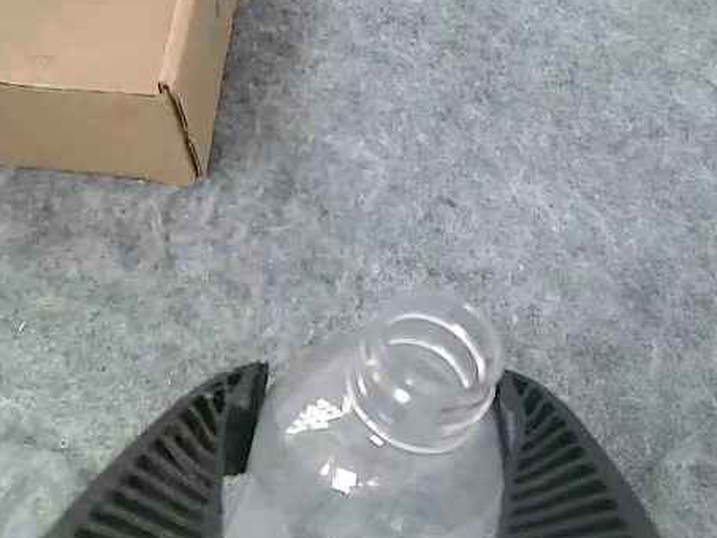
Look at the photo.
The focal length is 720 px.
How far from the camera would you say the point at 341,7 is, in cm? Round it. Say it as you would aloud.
Twenty-five centimetres
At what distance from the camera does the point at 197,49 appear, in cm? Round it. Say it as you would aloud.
Nineteen centimetres
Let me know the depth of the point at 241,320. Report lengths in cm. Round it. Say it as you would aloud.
Twenty-one centimetres
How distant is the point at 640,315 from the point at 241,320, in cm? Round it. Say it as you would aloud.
Twelve centimetres
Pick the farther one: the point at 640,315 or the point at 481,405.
The point at 640,315
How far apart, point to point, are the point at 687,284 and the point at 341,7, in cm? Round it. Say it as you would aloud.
Fourteen centimetres
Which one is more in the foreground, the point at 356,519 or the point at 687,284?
The point at 356,519
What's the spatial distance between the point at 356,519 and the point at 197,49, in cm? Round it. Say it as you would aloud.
Thirteen centimetres
